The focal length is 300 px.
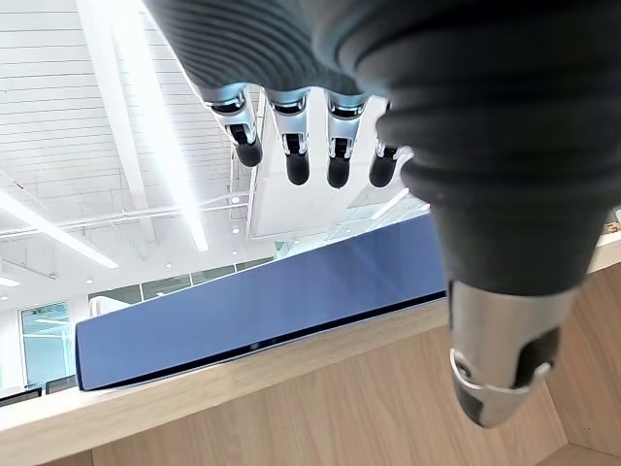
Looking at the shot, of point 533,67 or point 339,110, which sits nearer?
point 533,67

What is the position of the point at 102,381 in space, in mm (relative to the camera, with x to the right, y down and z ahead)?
(-91, 55, 128)

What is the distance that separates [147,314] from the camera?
0.444 feet

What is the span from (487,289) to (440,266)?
9.5cm

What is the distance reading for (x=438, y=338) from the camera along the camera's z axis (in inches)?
17.31

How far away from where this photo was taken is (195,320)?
138mm

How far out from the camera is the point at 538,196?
0.156 feet

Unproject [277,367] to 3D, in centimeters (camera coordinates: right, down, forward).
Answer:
(-1.8, 5.3, 13.7)

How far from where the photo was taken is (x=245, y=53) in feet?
0.253

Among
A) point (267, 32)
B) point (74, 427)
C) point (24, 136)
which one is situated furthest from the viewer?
point (24, 136)

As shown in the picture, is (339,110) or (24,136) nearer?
(339,110)

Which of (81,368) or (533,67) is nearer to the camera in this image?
(533,67)

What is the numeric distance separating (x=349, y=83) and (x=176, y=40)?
0.050 metres

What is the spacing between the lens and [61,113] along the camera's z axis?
1.837 m

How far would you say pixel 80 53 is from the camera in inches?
61.27

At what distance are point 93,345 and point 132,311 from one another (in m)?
0.019

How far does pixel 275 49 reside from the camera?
0.075 meters

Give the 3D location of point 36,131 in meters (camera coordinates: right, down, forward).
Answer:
(-1.777, -0.748, 1.906)

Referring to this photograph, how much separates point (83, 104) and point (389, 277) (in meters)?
2.378

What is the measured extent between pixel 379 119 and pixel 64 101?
2.426 meters

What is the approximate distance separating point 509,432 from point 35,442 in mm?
552

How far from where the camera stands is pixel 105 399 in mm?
123

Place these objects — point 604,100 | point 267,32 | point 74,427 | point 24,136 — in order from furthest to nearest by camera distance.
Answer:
point 24,136
point 74,427
point 267,32
point 604,100
